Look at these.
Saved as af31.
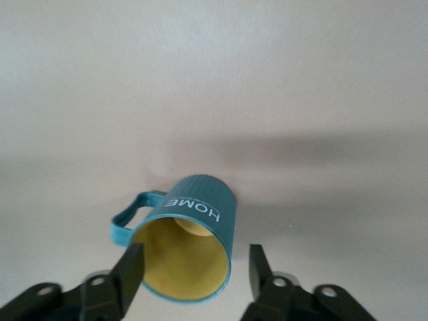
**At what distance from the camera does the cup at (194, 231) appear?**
29 cm

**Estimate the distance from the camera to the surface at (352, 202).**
26 cm

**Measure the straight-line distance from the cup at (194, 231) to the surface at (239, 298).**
11 cm

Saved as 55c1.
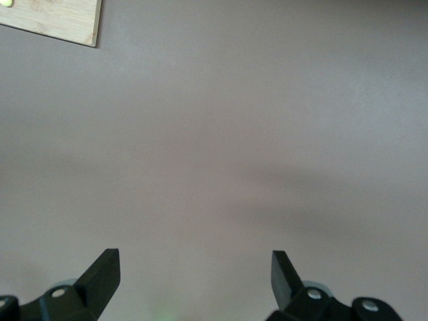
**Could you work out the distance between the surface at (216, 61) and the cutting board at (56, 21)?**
31 cm

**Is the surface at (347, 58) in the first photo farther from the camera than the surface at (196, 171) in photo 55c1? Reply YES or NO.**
NO

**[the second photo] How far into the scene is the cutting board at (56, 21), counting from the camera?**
49 cm

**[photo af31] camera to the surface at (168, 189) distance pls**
29 cm

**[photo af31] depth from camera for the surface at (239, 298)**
31 cm

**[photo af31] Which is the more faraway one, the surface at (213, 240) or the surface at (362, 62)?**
The surface at (213, 240)

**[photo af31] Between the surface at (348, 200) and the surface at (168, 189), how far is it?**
19 cm

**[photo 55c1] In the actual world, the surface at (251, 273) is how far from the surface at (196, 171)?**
28 cm

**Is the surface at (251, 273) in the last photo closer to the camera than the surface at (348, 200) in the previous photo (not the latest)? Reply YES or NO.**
NO

